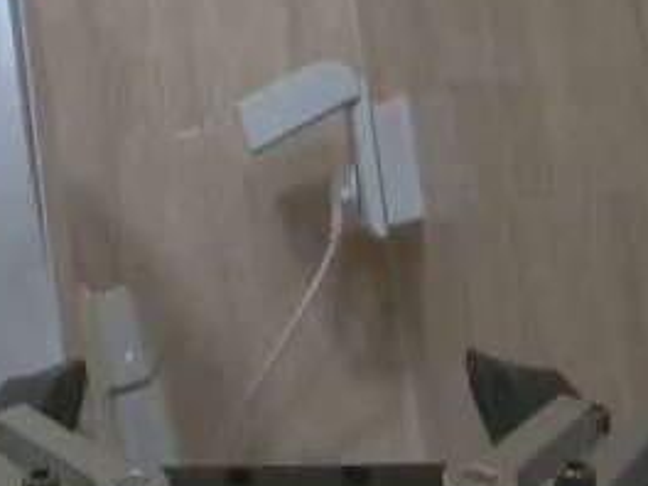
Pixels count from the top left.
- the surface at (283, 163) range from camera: 88.0 cm
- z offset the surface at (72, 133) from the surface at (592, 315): 42.0 cm
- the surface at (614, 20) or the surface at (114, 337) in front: the surface at (614, 20)
